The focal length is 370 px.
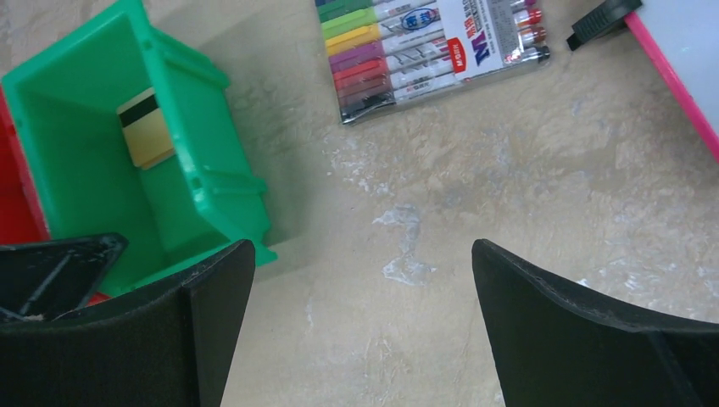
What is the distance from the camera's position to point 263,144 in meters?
0.287

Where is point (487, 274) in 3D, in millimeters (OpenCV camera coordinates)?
(44, 23, 133)

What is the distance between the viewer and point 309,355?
0.282 m

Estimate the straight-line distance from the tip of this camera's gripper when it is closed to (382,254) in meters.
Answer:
0.118

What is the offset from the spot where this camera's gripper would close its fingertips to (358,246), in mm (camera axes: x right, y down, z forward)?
(-4, 12, 121)

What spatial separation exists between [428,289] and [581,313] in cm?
18.5

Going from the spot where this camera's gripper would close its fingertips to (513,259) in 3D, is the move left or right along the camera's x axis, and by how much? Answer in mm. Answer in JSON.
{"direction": "right", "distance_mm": 48}

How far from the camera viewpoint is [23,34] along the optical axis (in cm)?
34.4

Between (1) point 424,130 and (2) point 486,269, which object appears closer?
(2) point 486,269

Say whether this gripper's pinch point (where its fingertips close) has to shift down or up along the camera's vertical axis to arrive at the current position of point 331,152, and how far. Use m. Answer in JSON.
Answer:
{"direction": "up", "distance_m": 0.058}

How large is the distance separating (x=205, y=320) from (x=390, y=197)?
0.576 ft

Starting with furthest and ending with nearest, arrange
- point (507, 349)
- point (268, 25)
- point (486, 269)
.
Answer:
point (268, 25) → point (486, 269) → point (507, 349)

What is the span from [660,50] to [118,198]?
364 millimetres

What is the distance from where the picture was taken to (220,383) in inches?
4.54

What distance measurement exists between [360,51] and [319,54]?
37mm

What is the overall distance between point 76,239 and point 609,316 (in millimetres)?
278

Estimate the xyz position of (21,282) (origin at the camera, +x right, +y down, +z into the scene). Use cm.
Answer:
(-19.3, 4.1, 20.4)

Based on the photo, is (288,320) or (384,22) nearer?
(384,22)

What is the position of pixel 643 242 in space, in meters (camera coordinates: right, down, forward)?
(0.171, 0.020, 0.225)

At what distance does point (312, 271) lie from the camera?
11.00 inches

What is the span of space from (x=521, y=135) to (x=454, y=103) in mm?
49

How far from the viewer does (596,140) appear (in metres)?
0.229

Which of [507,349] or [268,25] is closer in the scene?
[507,349]

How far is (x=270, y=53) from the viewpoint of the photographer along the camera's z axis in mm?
283

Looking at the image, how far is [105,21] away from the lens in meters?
0.230

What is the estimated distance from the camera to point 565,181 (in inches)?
9.24

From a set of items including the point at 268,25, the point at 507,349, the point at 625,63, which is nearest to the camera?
the point at 507,349
